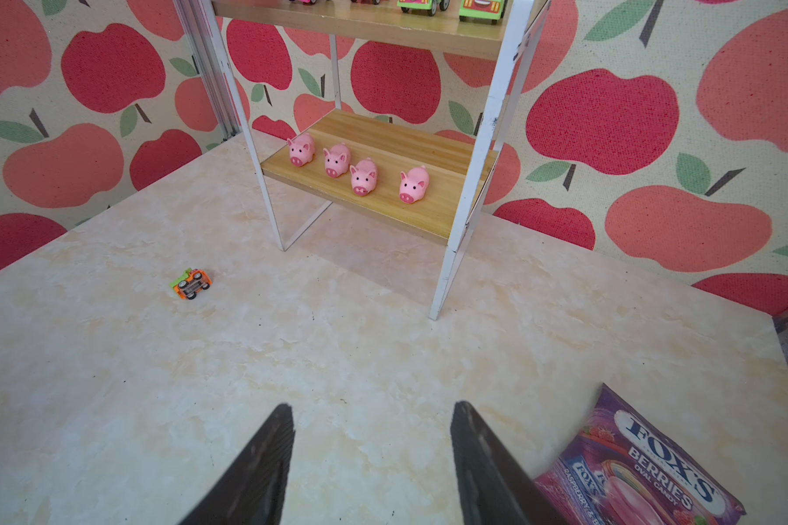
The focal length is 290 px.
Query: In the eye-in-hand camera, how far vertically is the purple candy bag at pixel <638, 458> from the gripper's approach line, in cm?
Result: 22.6 cm down
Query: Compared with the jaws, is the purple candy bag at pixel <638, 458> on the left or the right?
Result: right
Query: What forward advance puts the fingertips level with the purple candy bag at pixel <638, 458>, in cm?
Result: 11.3 cm
